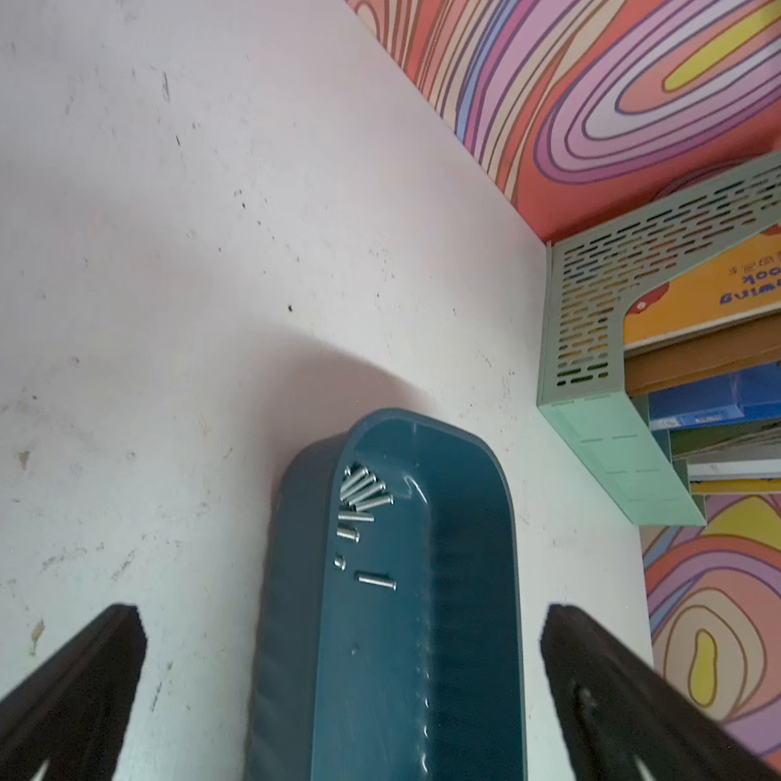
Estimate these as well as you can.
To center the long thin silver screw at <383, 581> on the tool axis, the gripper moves 3.0 cm right and 15.2 cm down.
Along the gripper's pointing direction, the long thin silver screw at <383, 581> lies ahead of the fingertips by 14.1 cm.
